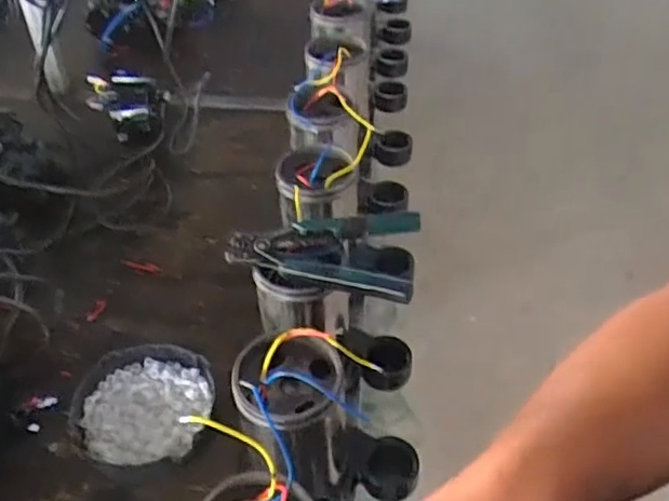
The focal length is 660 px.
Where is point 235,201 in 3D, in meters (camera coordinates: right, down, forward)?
(-0.148, -0.073, 0.979)

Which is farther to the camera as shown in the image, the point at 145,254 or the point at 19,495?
the point at 145,254

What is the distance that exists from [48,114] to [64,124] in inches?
1.08

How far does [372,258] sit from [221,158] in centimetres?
35.5

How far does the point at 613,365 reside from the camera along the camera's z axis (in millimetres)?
387

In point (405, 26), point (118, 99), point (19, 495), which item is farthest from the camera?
point (405, 26)

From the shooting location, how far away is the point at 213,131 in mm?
1097

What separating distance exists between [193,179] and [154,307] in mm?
248

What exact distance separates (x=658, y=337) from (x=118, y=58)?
1.149 metres

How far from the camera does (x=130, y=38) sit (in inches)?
50.40

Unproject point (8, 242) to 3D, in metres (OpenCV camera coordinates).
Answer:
(-0.422, -0.011, 0.849)

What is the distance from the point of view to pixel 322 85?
869 millimetres

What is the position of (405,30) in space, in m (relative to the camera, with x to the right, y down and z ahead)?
(0.145, -0.448, 1.350)

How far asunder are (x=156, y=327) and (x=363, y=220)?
0.336 m

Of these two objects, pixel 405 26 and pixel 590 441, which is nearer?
pixel 590 441

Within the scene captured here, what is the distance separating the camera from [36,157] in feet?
3.188

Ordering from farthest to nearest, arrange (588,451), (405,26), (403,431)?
1. (403,431)
2. (405,26)
3. (588,451)

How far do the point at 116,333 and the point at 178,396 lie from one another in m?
0.154

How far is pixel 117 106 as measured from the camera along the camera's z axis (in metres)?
1.020

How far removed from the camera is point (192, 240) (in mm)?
920

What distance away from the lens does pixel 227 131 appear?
3.611ft

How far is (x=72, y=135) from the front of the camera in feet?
3.355

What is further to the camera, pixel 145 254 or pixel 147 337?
pixel 145 254
